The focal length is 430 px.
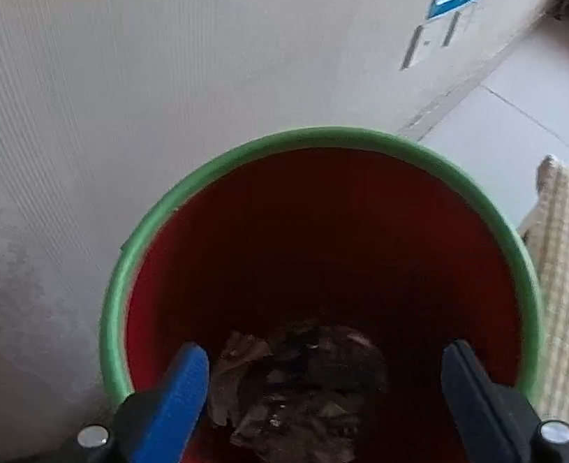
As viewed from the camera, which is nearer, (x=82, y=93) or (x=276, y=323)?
(x=82, y=93)

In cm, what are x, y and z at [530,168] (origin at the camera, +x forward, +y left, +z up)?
(102.0, -66.3, 17.5)

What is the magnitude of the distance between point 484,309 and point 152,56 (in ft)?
0.92

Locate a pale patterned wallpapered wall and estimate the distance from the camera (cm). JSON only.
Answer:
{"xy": [50, 10], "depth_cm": 18.8}

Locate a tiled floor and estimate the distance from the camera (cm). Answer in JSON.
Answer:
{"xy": [547, 108], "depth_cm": 121.4}

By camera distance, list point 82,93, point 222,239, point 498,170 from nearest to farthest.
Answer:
1. point 82,93
2. point 222,239
3. point 498,170

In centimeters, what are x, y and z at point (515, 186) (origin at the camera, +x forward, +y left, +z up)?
(97.3, -58.2, 11.7)

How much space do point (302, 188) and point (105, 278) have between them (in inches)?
8.36

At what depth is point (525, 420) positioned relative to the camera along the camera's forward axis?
69 millimetres

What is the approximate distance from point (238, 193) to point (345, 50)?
286 mm

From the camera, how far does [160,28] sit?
10.25 inches

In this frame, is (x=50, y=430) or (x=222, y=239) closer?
(x=222, y=239)

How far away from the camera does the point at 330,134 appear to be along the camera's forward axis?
0.27 metres

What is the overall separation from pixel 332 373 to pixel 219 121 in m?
0.25

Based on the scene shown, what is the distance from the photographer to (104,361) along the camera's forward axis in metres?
0.19

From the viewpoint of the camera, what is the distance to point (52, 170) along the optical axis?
0.26 meters

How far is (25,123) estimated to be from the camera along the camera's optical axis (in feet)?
0.73

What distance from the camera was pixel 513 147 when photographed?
1.06 metres

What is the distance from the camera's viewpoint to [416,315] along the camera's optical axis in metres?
0.33
